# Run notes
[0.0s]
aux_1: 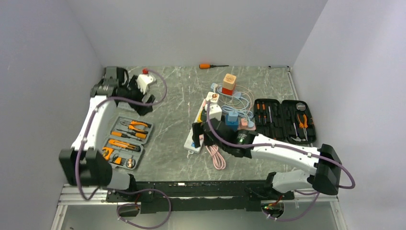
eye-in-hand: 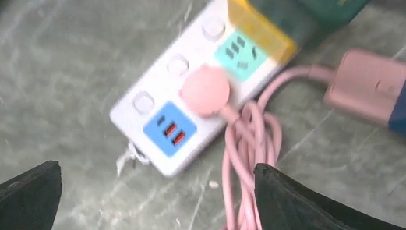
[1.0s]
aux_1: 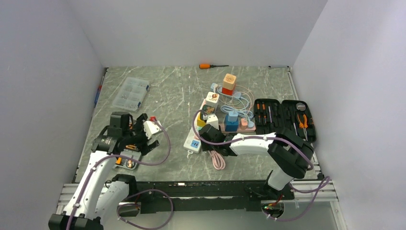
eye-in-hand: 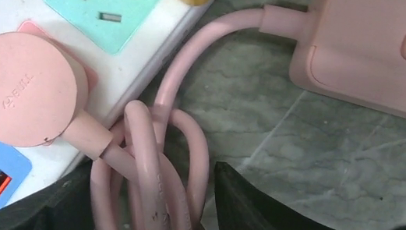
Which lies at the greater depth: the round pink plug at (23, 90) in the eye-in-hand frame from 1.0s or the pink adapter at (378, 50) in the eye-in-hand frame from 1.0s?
pink adapter
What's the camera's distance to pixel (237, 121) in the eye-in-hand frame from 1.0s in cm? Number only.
15.2
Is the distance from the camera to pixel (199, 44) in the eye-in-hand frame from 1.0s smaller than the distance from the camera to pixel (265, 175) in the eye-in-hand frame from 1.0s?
Yes
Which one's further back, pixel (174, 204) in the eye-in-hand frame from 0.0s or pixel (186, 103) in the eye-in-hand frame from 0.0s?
pixel (174, 204) in the eye-in-hand frame from 0.0s
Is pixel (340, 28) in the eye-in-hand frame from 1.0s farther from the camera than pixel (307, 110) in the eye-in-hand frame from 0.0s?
No
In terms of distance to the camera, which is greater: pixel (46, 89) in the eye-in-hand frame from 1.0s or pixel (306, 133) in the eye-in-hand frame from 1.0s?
pixel (306, 133) in the eye-in-hand frame from 1.0s
